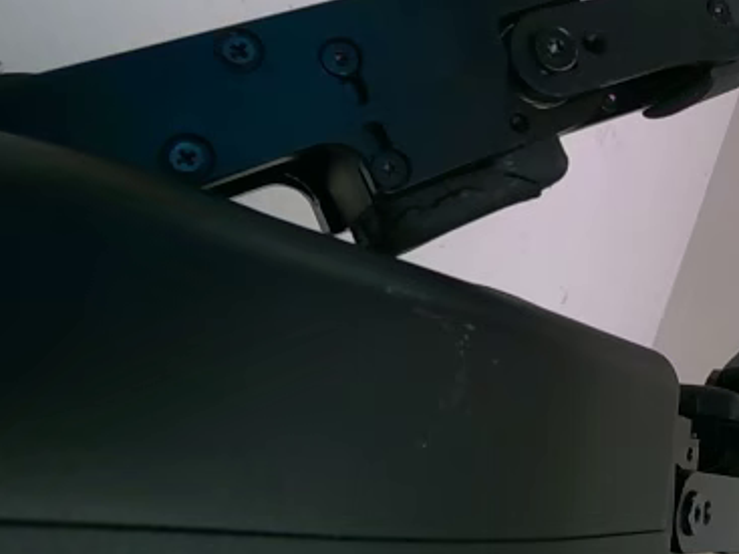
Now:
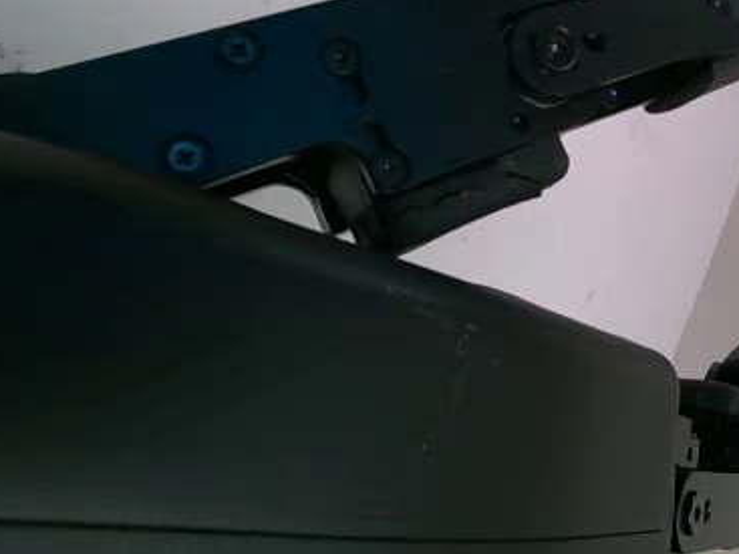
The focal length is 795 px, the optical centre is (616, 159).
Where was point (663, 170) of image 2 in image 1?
[633, 176]
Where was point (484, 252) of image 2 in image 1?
[461, 259]
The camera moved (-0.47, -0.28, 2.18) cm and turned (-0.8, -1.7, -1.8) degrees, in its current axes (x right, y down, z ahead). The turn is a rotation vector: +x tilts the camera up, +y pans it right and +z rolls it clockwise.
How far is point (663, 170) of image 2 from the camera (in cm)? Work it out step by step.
In image 1: (633, 176)
Lens distortion: small
Without the rotation = (633, 176) rotated by (0.8, 1.7, 1.8) degrees = (656, 166)
Shift in x = 656 - 663 = -7 px, too small to triangulate
Estimated depth ≈ 61.4 cm
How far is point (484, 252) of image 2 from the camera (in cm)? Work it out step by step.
In image 1: (461, 259)
Lens distortion: small
Without the rotation = (461, 259) rotated by (0.8, 1.7, 1.8) degrees = (483, 243)
Shift in y = 243 - 252 = -9 px, too small to triangulate
Estimated depth ≈ 41.0 cm
